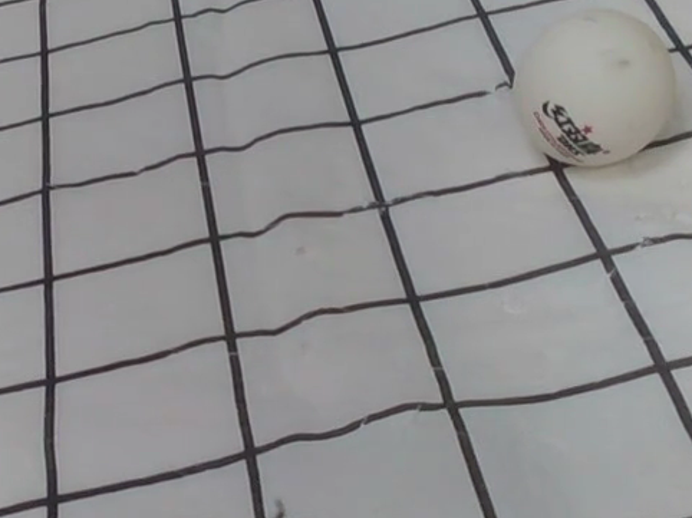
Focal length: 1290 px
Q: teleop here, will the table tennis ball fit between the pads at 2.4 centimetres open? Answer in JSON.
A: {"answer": false}
